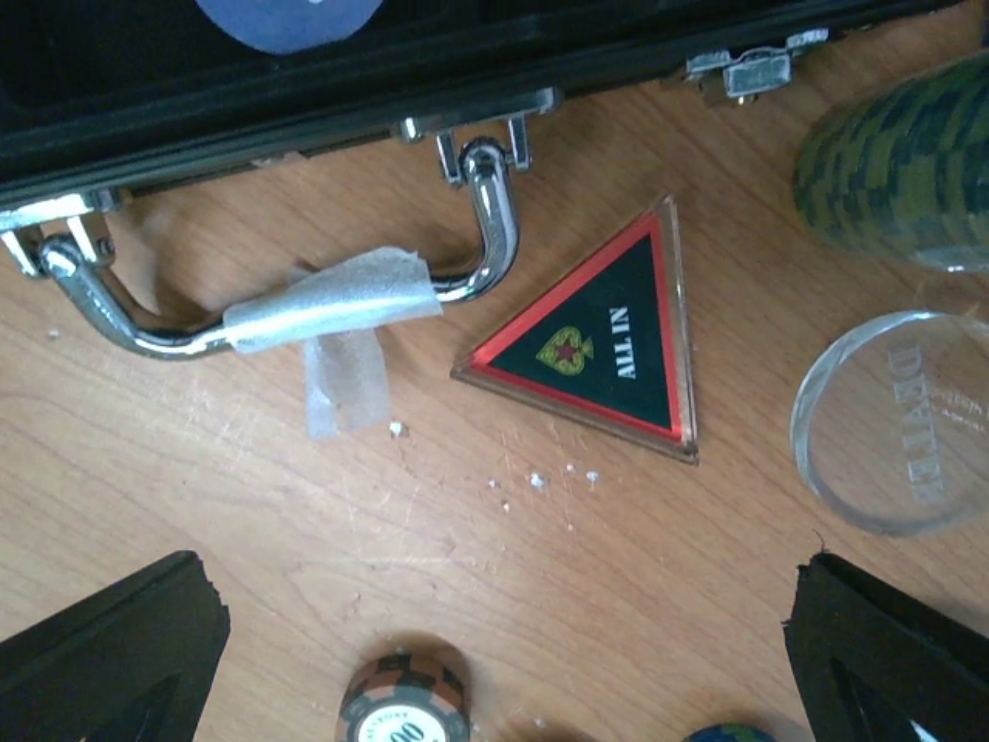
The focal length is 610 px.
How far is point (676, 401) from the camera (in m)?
0.161
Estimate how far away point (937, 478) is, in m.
0.168
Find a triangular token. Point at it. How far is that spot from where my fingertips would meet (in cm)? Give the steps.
Where the fingertips would meet: at (501, 584), depth ≈ 9.5 cm
Triangular token: at (595, 354), depth ≈ 15.7 cm
Forward = object depth − fingertip depth = 15.7 − 9.5 = 6.2 cm
Right of the fingertips ≈ 2.5 cm
Down from the fingertips ≈ -3.8 cm
Distance = √(forward² + right² + down²) = √(6.2² + 2.5² + (-3.8)²) = 7.7 cm
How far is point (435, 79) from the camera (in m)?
0.113
